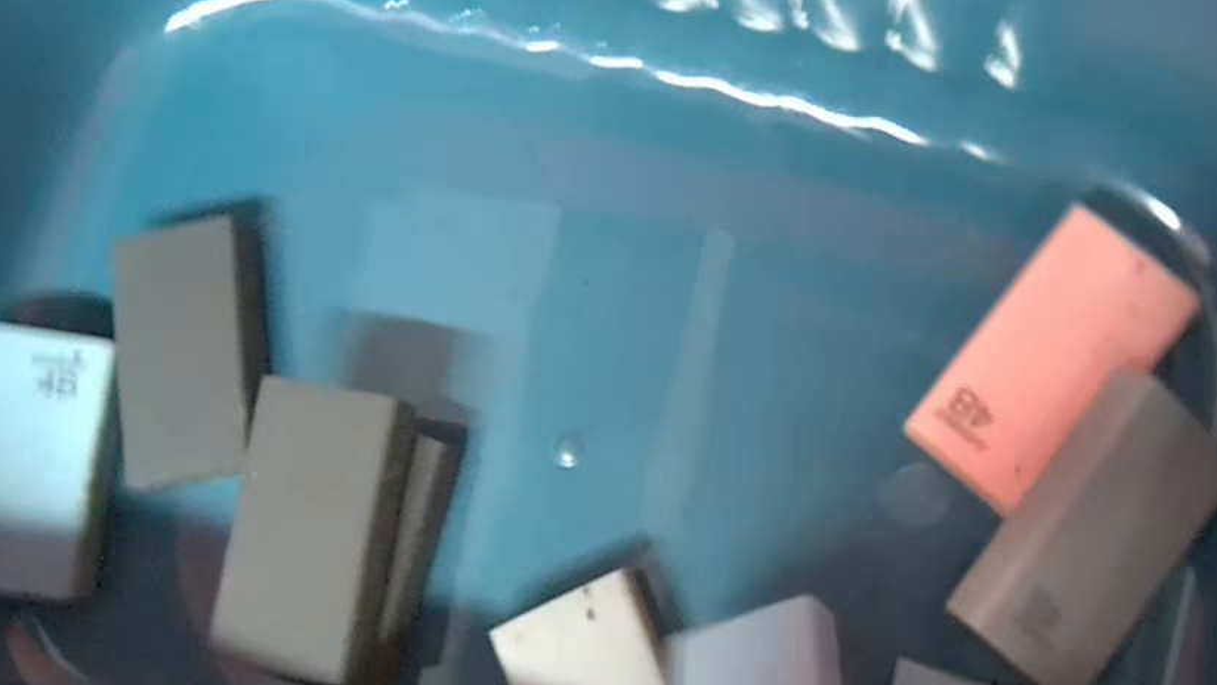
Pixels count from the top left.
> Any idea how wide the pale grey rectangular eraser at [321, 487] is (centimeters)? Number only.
2.6
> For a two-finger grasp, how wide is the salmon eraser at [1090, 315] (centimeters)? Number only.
2.0
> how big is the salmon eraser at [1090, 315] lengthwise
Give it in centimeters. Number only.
4.5
